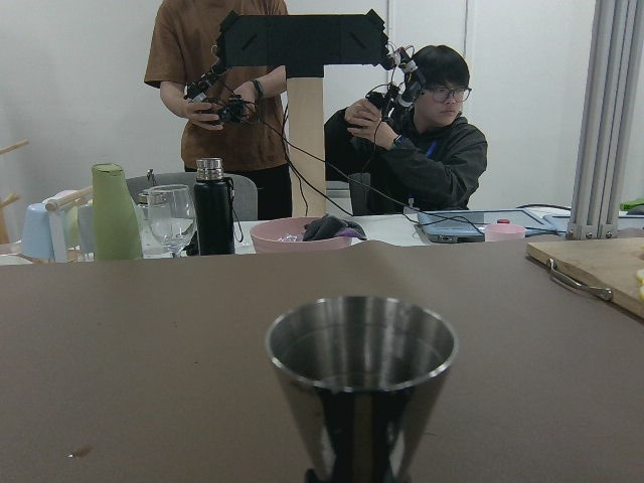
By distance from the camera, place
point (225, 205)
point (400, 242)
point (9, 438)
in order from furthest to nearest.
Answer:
point (400, 242) → point (225, 205) → point (9, 438)

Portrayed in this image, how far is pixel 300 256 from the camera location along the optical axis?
68.9 cm

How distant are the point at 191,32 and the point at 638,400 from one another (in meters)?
1.686

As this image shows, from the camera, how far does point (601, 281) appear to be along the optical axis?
51.6 centimetres

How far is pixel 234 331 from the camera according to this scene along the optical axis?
45.7 cm

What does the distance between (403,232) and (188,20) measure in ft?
3.538

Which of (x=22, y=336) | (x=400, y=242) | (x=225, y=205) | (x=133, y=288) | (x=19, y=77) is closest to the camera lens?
(x=22, y=336)

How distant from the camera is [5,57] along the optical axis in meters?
2.278

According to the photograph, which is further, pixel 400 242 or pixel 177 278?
pixel 400 242

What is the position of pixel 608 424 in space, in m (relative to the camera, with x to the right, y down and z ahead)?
(0.191, 0.120, 0.311)

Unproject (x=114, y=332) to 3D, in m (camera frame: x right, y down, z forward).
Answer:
(-0.205, 0.087, 0.461)

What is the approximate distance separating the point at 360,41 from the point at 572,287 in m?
0.905

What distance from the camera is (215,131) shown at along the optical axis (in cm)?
158.0

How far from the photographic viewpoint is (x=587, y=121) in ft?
2.250

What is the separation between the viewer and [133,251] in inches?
29.77

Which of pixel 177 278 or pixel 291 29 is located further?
pixel 291 29

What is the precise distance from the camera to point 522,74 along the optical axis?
2655 millimetres

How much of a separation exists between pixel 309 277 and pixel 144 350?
236mm

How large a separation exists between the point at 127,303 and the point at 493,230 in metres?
0.691

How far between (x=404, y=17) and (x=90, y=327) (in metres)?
2.525

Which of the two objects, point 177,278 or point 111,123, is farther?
point 111,123

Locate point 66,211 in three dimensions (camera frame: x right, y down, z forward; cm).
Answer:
(-45.5, -5.8, 83.3)

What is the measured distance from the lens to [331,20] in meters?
1.188
